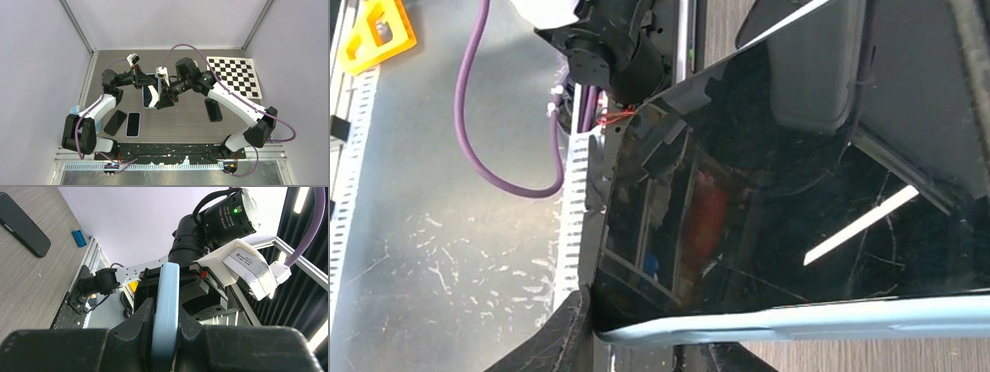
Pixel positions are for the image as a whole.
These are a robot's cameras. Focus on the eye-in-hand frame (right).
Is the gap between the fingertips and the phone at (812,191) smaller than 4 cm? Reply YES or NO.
NO
